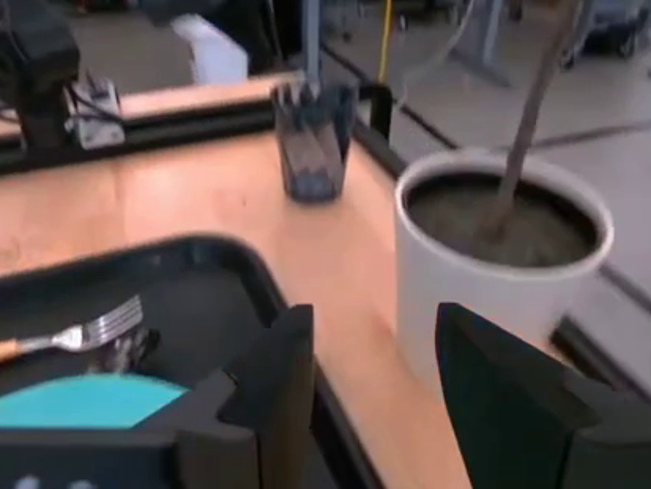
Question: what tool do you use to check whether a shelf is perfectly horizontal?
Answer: a spirit level

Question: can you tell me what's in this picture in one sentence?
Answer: a robot gripper is over a wooden table with a black tray holding a fork and something turquoise, next to a dark see-through cup and a white pot with a stem growing in it.

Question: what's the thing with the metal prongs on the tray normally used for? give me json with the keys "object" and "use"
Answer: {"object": "fork", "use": "picking up and eating food"}

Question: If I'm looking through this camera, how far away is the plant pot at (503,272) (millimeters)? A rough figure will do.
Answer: Roughly 263 mm

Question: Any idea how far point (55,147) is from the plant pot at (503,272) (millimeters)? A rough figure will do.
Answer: Roughly 530 mm

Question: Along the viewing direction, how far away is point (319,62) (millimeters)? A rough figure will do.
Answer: Roughly 2928 mm

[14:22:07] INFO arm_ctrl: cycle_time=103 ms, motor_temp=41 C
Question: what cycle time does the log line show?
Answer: 103 ms

